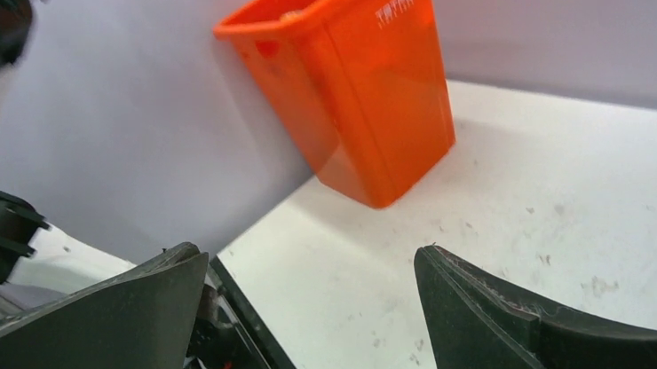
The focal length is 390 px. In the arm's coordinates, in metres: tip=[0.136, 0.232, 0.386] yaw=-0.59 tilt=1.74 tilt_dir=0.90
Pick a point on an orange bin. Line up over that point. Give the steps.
Orange bin: pixel (339, 49)
Spot straight below the gripper: below the picture
Offset right in the picture ≈ 0.007 m
Offset up in the picture ≈ 0.438 m
Picture right, in the arm's axes = (cos(yaw), sin(yaw)) = (cos(-0.59), sin(-0.59)) = (0.831, -0.556)
Picture up, in the arm's axes = (-sin(yaw), cos(yaw)) = (0.556, 0.831)
Move = offset right × picture right + offset up × picture up = 0.007 × (0.831, -0.556) + 0.438 × (0.556, 0.831) = (0.249, 0.360) m
Target = tip + move = (0.136, 0.232) + (0.249, 0.360) = (0.385, 0.592) m
Length of the move = √(0.249² + 0.360²) = 0.438 m
Already lined up (within 0.02 m)? 0.438 ≥ 0.02, so no
